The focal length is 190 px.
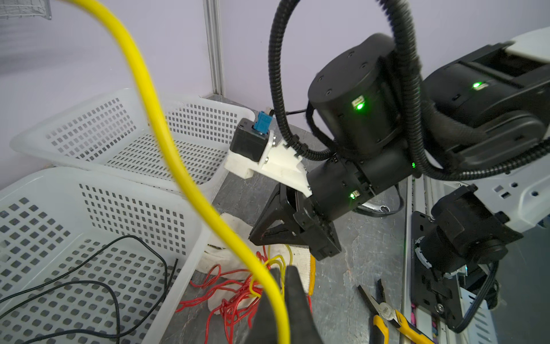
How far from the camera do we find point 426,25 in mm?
431

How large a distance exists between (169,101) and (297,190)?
0.445m

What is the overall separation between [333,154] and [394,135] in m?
0.060

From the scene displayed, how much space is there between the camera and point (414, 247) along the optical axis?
36.8 centimetres

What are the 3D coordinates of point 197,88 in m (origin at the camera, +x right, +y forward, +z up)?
(-0.303, 0.722, 0.281)

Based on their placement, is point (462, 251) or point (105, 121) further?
point (105, 121)

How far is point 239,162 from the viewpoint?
183 mm

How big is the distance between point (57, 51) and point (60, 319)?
0.458 meters

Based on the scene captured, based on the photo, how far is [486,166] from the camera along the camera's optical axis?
0.142 m

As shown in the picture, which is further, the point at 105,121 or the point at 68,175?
the point at 105,121

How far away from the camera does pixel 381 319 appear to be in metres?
0.271

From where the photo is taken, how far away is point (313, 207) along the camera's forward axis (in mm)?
193

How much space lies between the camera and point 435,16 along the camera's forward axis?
418 millimetres

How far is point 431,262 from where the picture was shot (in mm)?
333

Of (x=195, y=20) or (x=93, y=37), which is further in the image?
(x=195, y=20)

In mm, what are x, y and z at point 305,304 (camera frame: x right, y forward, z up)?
(9, 69, -45)

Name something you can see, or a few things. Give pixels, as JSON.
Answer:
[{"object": "yellow cable", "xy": [155, 119]}]

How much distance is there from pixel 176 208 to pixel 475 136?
0.311m
